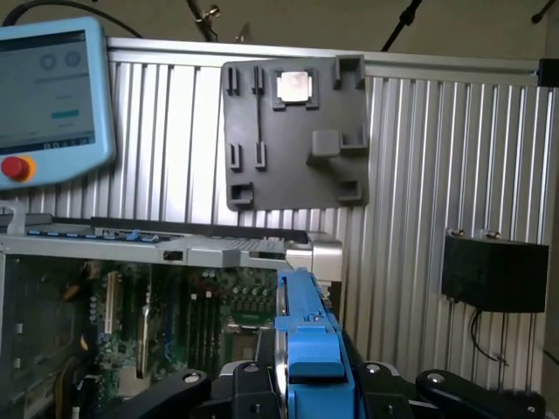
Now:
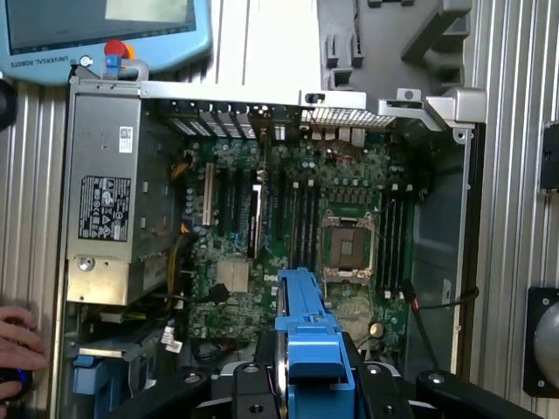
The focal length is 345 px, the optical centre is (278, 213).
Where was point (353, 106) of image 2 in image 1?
[208, 265]
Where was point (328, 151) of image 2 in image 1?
hidden
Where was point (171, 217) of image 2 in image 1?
[71, 329]
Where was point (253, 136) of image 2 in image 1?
hidden
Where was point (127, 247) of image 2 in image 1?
out of view
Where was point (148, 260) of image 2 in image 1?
[31, 391]
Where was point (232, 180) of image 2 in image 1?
[136, 286]
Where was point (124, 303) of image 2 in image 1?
out of view
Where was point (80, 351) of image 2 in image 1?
out of view
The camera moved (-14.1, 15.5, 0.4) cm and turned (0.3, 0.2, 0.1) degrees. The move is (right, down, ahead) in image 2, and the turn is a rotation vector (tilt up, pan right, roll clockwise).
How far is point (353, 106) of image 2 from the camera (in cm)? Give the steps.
Same point in image 1: (208, 265)
Lens distortion: small
With the camera's turn undone = (208, 265) rotated by (-0.3, -0.2, -0.1) degrees = (207, 267)
Parallax in y = 267 - 106 = 161 px
Pixels from centre = 267 - 213 = 54 px
Depth = (focal length · move down - pixels from centre · move ahead) / parallax = (345 · 15.5 - 54 · 0.4) / 161 = (5347.5 - 21.6) / 161 = 5325.9 / 161 = 33.1 cm
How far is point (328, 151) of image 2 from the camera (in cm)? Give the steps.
Same point in image 1: hidden, so can't triangulate
Estimated depth ≈ 47.3 cm
